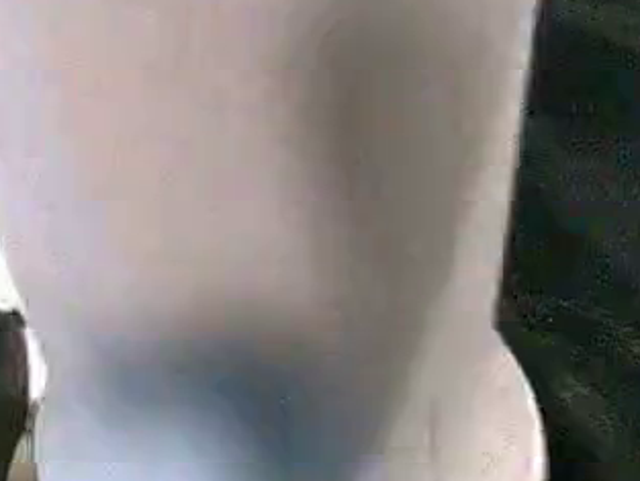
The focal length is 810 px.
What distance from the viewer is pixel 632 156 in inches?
8.86

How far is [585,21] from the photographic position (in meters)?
0.282

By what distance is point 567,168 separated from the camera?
8.79 inches

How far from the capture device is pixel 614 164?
0.223 metres
